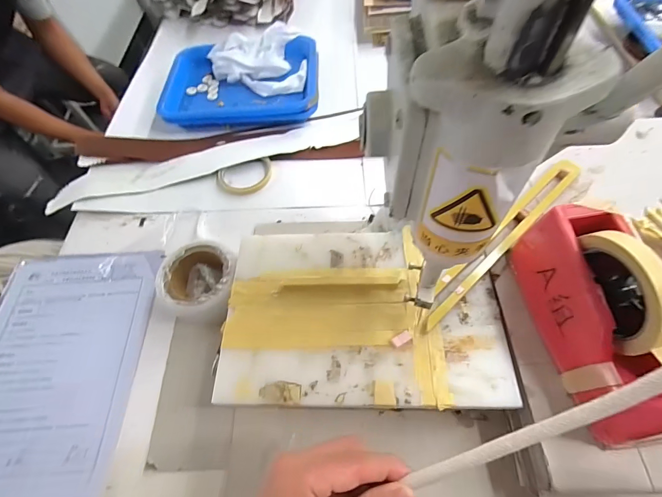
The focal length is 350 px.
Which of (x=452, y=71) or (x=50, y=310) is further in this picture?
(x=50, y=310)

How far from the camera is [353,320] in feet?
1.230

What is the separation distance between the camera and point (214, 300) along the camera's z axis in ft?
1.370

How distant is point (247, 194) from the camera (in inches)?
21.70

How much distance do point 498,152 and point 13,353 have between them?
570 mm

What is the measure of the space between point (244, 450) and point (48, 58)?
1.280 m

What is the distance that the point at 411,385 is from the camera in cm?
33.9

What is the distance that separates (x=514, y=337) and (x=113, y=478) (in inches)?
17.43

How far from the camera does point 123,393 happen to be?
1.340ft

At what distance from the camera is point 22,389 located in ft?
1.349

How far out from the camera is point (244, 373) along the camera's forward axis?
35.5 cm

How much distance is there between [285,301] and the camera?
0.390m

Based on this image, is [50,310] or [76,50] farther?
[76,50]

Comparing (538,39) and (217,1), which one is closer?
(538,39)

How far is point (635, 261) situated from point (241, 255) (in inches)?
14.92

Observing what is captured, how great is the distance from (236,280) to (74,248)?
30.1 centimetres

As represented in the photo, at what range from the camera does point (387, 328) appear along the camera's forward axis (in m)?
0.370

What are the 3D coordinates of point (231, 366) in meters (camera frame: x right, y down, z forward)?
(-0.103, 0.123, 0.360)

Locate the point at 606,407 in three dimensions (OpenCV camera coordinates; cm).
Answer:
(15.0, 8.6, 18.7)

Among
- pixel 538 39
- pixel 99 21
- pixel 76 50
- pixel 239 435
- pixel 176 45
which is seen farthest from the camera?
pixel 99 21

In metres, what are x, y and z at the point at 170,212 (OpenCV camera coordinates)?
(-0.249, -0.056, 0.536)

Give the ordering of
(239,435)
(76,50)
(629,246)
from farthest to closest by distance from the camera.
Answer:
(76,50)
(239,435)
(629,246)

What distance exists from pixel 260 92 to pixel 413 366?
0.537 meters
